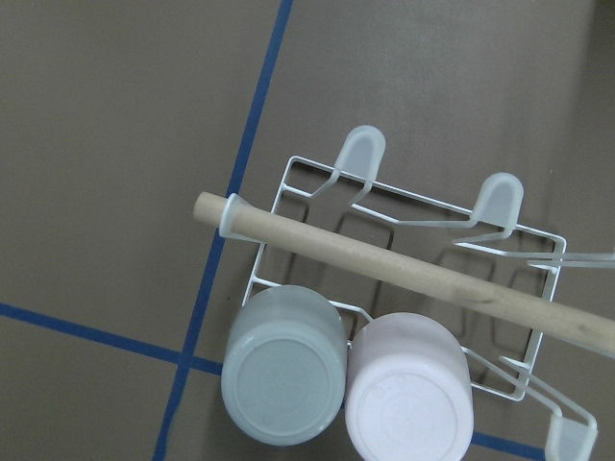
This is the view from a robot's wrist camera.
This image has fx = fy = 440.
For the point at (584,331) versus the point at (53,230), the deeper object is the point at (53,230).
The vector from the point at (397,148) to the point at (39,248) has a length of 309 mm.
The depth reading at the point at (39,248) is 370 mm.
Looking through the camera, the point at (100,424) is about 358 mm away.
